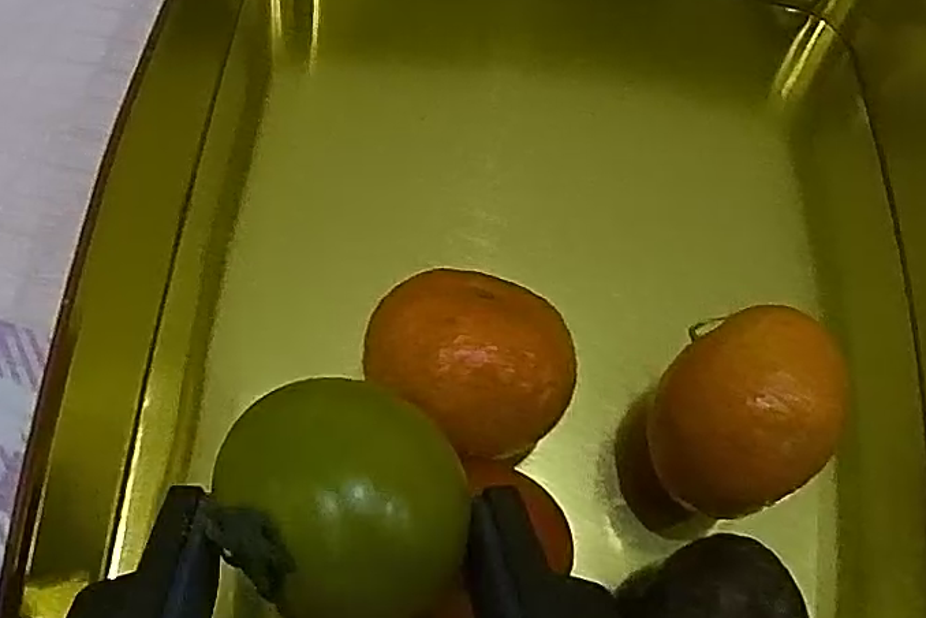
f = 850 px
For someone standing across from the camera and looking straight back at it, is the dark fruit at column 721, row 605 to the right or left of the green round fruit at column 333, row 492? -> Left
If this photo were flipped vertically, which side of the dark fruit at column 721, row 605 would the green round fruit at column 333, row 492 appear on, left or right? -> Left
